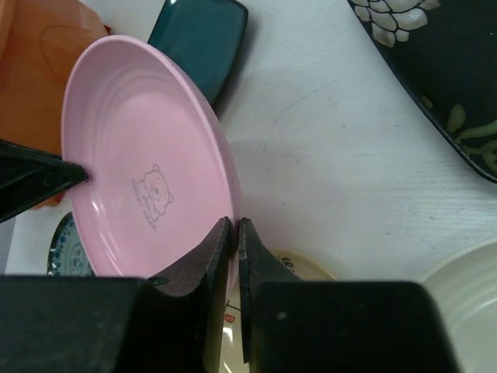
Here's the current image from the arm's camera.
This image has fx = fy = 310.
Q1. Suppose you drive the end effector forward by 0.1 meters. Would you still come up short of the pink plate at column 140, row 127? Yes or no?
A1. No.

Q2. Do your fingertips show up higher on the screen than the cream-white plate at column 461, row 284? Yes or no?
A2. Yes.

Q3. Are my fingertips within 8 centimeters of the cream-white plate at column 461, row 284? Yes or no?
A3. No.

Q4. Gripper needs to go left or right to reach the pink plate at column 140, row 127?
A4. Left!

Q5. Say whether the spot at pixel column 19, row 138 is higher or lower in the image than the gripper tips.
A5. Higher.

